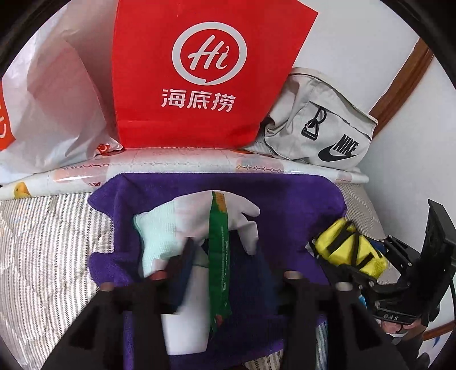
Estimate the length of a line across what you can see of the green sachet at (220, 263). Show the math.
Actual size ≈ 1.7 cm
Endpoints: (208, 264), (230, 263)
Apparent size = √((230 - 208)² + (264 - 263)²) = 22 px
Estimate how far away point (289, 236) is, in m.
0.23
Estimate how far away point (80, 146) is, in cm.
16.1
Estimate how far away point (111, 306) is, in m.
0.06
